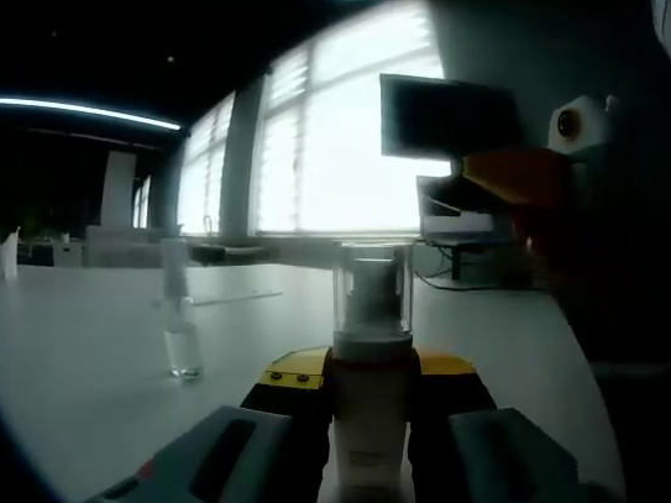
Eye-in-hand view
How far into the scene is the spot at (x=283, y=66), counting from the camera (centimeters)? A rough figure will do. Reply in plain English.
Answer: It's about 215 centimetres away.
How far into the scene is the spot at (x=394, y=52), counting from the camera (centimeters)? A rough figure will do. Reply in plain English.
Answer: It's about 139 centimetres away.
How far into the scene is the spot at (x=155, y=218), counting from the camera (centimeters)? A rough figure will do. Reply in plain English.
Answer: It's about 431 centimetres away.
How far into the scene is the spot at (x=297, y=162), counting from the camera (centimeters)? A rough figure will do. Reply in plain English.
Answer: It's about 193 centimetres away.
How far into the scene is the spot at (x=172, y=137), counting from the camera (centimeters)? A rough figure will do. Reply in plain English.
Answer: It's about 385 centimetres away.
